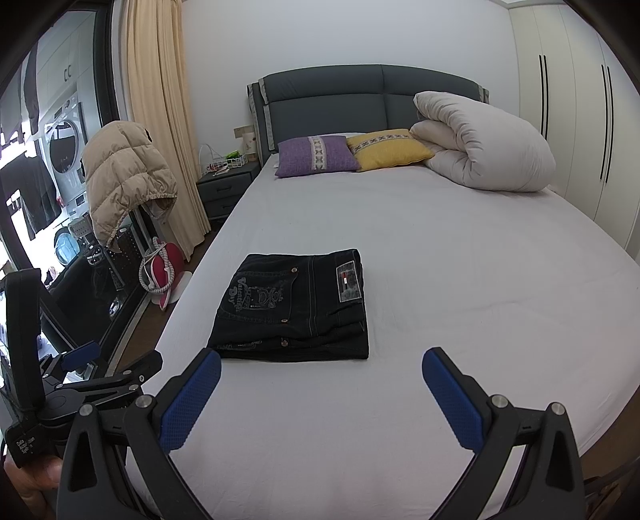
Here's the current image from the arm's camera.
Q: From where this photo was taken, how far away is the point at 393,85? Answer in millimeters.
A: 1416 millimeters, roughly.
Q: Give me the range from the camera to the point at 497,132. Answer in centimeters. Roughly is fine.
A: 69 centimeters, roughly.
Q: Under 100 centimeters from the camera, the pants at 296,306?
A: yes
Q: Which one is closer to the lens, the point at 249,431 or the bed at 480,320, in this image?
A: It looks like the point at 249,431 is nearer.
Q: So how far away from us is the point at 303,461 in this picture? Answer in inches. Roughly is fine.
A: It's about 9 inches away.
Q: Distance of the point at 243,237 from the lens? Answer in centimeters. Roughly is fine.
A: I'd say 70 centimeters.
